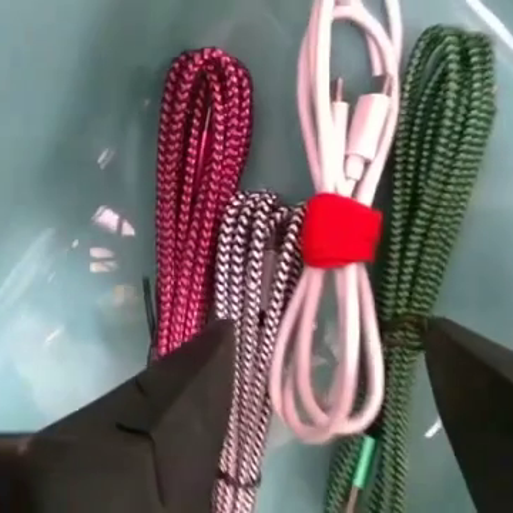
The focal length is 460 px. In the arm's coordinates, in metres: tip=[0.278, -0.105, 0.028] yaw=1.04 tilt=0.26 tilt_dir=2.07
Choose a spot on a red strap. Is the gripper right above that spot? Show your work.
Red strap: pixel (342, 225)
Spot straight below the gripper: (332, 327)
Gap right in the image ≈ 0.003 m
Gap up in the image ≈ 0.025 m
Image right, in the arm's axes = (cos(yaw), sin(yaw)) = (cos(1.04), sin(1.04)) = (0.506, 0.862)
Image up, in the arm's axes = (-sin(yaw), cos(yaw)) = (-0.862, 0.506)
Move = gap right × image right + gap up × image up = 0.003 × (0.506, 0.862) + 0.025 × (-0.862, 0.506) = (-0.020, 0.015) m
New position = tip + move = (0.278, -0.105) + (-0.020, 0.015) = (0.258, -0.090) m
Length of the move = √((-0.020)² + 0.015²) = 0.025 m
Lined up (within 0.02 m)? 0.025 ≥ 0.02, so no
